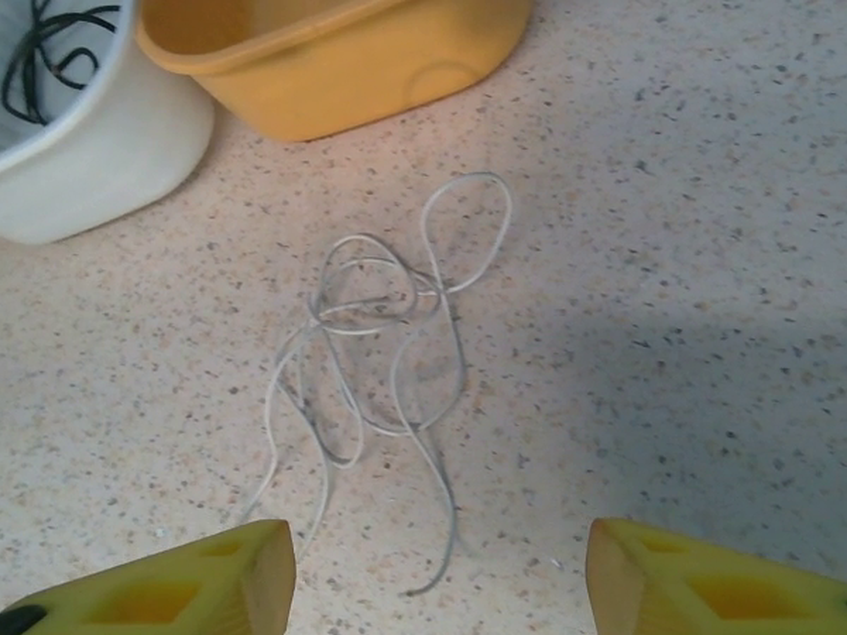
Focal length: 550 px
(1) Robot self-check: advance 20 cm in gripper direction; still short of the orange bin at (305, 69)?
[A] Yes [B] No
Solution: [B] No
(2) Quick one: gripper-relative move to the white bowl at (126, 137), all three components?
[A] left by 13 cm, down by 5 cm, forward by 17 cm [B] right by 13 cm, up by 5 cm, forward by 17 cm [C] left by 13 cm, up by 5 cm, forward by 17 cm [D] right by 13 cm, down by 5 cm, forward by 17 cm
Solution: [C] left by 13 cm, up by 5 cm, forward by 17 cm
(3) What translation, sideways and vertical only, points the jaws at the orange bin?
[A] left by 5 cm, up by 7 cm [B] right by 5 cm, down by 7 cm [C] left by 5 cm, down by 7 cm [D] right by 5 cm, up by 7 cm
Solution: [A] left by 5 cm, up by 7 cm
